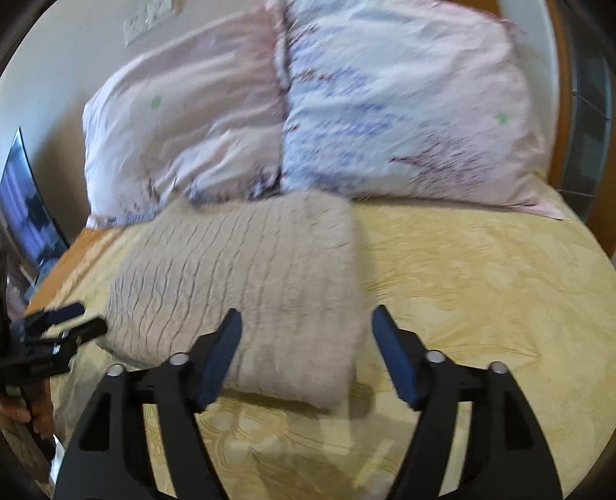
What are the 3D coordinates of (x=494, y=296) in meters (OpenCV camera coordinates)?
(0.170, 0.041, 0.164)

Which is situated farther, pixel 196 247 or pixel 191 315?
pixel 196 247

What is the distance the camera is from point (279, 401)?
13.1 centimetres

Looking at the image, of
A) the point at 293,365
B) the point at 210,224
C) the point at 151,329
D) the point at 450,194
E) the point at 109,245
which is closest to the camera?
the point at 293,365

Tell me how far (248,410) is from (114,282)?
172mm

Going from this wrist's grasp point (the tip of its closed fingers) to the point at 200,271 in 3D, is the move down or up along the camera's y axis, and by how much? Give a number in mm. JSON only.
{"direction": "up", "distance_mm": 21}

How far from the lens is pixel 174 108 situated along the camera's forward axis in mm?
279

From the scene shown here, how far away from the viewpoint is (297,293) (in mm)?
147

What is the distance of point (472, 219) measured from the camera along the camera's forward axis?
0.25m

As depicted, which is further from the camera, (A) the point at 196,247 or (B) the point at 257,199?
(B) the point at 257,199

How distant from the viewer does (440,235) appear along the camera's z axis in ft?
0.78

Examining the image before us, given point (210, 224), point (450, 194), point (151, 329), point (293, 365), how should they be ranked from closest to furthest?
point (293, 365), point (151, 329), point (210, 224), point (450, 194)

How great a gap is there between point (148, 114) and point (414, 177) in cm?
41.1

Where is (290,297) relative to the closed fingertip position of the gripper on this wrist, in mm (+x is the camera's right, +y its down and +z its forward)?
(-12, -7, 17)

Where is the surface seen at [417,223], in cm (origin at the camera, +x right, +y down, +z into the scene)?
(13.1, -3.3, 26.2)

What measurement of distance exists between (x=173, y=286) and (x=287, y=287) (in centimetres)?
9.3

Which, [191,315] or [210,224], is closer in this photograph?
[191,315]

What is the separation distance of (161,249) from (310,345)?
0.16 m

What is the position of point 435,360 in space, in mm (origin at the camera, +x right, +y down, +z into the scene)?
(46, 39, 71)

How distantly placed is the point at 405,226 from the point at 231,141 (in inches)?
10.62

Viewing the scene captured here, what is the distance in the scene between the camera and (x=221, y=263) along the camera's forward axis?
0.561ft

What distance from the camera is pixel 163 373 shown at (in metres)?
0.06

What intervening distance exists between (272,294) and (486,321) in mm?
171

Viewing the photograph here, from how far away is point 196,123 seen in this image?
30.2 cm

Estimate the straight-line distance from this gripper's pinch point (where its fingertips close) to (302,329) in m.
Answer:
0.009

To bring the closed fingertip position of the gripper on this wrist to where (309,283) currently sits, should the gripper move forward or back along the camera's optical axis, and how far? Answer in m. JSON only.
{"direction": "forward", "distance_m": 0.022}

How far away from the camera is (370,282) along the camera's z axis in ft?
0.67
